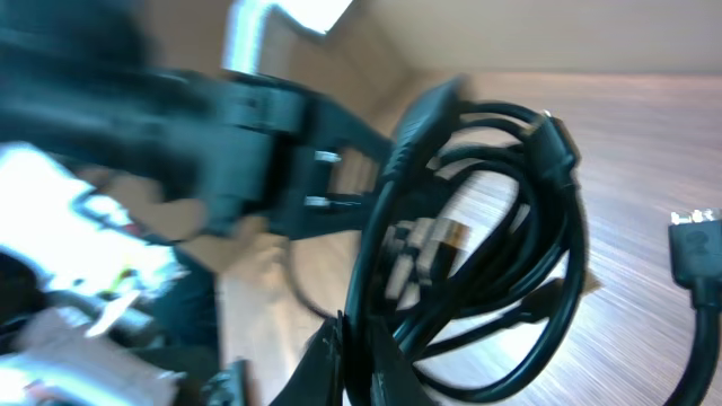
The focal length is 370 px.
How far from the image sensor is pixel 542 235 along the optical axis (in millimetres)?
129

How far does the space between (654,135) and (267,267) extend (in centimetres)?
74.1

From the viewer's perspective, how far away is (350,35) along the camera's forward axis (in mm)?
933

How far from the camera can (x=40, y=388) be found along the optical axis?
0.34m

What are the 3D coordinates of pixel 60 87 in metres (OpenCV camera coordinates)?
(-0.123, -0.047, 0.150)

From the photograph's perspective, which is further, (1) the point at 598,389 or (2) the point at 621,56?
(2) the point at 621,56

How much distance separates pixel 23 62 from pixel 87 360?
35.2cm

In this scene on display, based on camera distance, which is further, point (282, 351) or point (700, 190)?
point (282, 351)

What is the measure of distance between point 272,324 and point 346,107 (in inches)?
23.30

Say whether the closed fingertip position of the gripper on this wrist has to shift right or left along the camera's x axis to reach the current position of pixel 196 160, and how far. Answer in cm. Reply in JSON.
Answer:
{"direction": "left", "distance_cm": 6.8}

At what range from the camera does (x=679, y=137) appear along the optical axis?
0.39m

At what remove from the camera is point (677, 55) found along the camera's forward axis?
426 millimetres

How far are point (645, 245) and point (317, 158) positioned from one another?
0.35 metres

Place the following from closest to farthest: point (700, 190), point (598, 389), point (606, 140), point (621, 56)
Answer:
1. point (598, 389)
2. point (700, 190)
3. point (606, 140)
4. point (621, 56)

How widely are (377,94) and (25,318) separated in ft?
2.85

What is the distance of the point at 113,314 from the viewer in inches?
76.04

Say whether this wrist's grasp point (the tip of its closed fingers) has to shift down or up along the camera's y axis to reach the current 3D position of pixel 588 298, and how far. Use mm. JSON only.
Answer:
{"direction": "down", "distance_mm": 58}

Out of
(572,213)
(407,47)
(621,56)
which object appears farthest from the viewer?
(407,47)

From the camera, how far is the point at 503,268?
13.0 cm

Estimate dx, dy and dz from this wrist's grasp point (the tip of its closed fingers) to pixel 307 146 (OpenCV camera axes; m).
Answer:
(-0.021, -0.059, 0.061)

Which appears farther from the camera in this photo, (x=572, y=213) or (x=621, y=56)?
(x=621, y=56)

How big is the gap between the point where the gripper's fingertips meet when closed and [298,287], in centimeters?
64.4

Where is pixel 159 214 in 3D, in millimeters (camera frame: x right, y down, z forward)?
(-500, 32, 921)

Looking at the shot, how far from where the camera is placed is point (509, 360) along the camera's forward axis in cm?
36.5

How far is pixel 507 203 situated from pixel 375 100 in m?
0.62

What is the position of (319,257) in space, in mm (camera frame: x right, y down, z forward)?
(-74, 110, 727)

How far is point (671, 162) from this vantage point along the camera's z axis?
0.38 meters
